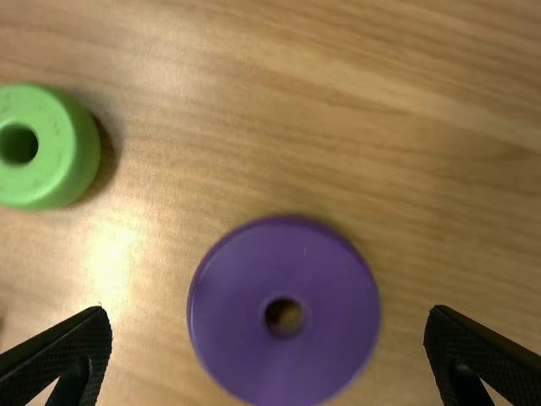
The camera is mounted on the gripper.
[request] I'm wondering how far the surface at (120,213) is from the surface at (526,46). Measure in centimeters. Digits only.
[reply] 19.3
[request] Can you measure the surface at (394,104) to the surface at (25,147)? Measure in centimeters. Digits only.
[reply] 15.9
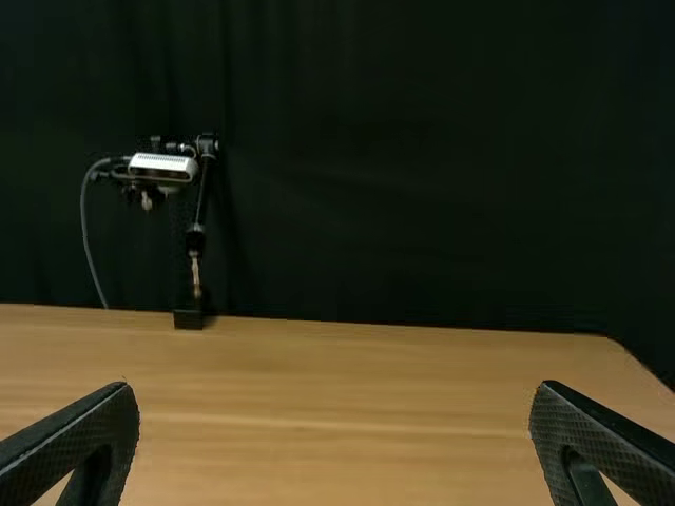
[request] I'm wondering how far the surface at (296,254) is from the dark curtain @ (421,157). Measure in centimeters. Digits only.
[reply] 28.0
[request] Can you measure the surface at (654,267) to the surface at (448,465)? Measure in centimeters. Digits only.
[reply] 57.3
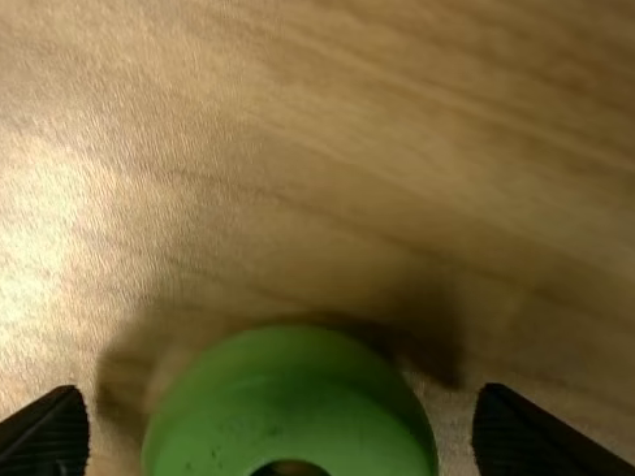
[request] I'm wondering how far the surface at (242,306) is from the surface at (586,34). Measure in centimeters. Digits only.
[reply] 7.9
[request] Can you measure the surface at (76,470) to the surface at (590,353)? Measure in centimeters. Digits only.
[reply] 10.1
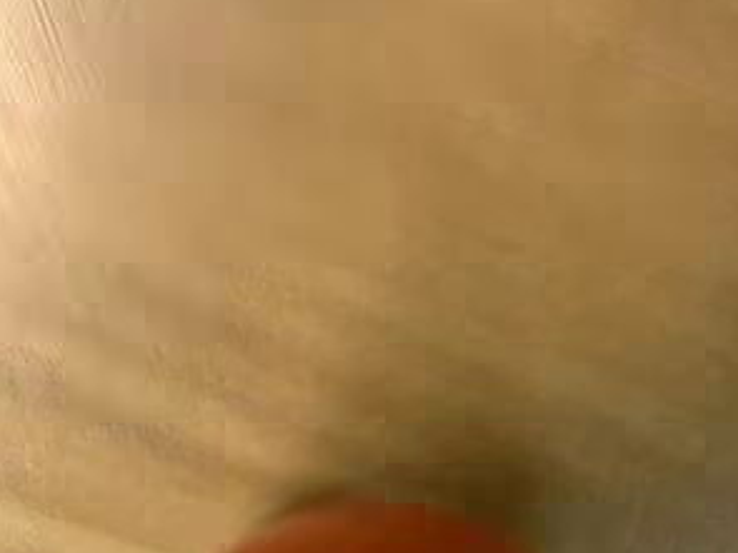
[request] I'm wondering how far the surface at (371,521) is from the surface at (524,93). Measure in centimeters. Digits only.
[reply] 4.2
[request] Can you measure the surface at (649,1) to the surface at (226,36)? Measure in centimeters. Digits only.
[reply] 3.8
